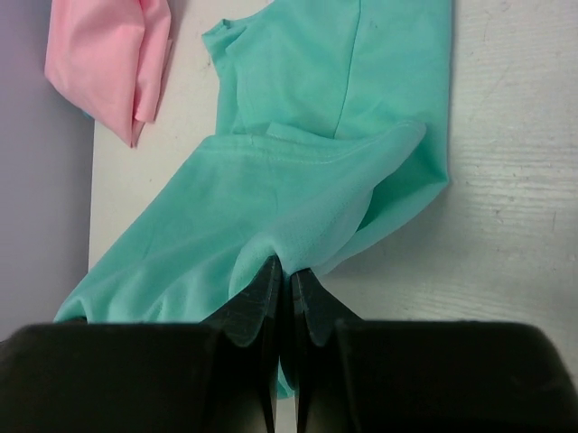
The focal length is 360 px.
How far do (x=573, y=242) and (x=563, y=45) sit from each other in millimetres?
106

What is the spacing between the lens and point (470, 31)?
219 millimetres

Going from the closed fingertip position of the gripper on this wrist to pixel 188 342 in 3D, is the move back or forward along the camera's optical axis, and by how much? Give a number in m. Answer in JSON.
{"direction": "back", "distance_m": 0.114}

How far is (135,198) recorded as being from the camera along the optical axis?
490mm

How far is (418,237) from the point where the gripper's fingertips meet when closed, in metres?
0.130

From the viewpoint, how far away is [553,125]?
193 millimetres

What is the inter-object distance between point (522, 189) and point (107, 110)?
0.470m

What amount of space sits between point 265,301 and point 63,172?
0.621 metres

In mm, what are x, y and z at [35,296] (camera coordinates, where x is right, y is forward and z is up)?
(-409, 572, -132)

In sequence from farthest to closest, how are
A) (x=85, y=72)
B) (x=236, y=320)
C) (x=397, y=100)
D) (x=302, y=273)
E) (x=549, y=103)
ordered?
(x=85, y=72), (x=397, y=100), (x=549, y=103), (x=302, y=273), (x=236, y=320)

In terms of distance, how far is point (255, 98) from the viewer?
320 mm

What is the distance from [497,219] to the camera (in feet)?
0.691

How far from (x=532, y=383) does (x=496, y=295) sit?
21.2 cm

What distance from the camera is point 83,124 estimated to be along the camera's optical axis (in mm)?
602

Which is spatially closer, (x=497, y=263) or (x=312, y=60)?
(x=497, y=263)

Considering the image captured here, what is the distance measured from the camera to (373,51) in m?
0.253

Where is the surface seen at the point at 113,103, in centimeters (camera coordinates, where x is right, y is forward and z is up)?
(-22.4, 45.4, 14.4)

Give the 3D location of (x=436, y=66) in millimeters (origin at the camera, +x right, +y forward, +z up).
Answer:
(97, 228, 96)

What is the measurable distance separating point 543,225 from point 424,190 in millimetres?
67

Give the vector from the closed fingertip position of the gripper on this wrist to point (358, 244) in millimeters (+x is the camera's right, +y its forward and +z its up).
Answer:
(44, 55, 2)

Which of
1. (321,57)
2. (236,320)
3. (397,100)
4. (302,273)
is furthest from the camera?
(321,57)

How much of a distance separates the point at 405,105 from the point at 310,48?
97 millimetres

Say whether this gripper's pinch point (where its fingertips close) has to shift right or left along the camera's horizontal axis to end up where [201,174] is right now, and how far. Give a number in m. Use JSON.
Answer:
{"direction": "left", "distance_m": 0.063}

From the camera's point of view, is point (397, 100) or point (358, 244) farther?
point (397, 100)

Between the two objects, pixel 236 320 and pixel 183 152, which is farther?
pixel 183 152

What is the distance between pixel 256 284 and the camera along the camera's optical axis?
10.9cm

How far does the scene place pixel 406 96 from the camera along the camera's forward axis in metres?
0.237
